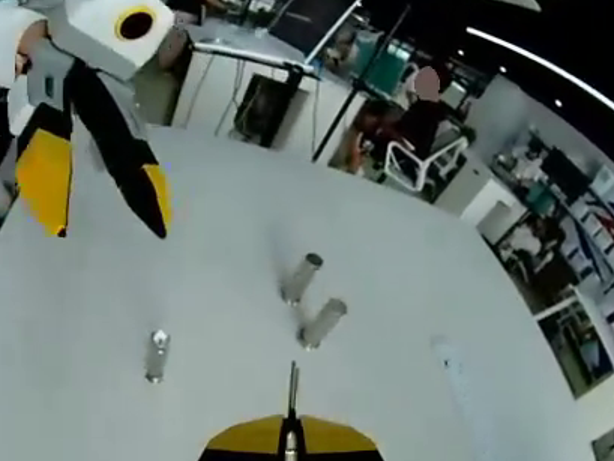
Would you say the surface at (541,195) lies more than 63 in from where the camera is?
yes

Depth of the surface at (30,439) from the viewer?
12.4 cm

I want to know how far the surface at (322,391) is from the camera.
28.7 cm

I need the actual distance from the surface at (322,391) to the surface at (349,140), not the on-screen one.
218.7 cm

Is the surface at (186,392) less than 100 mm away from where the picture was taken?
no

